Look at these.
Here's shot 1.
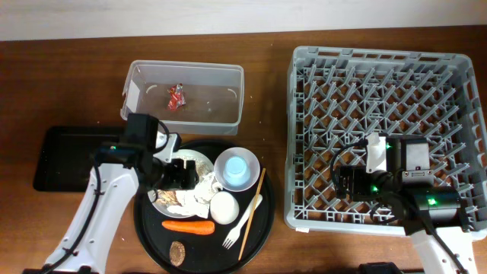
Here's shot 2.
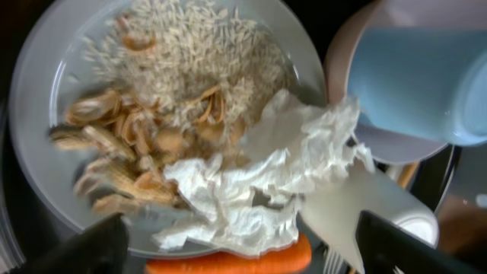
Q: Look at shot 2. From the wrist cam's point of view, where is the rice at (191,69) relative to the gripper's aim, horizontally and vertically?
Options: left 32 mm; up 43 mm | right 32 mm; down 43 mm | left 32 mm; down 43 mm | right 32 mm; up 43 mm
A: left 32 mm; up 43 mm
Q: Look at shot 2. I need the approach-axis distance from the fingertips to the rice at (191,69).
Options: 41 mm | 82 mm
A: 82 mm
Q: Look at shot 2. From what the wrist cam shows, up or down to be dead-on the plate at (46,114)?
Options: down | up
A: up
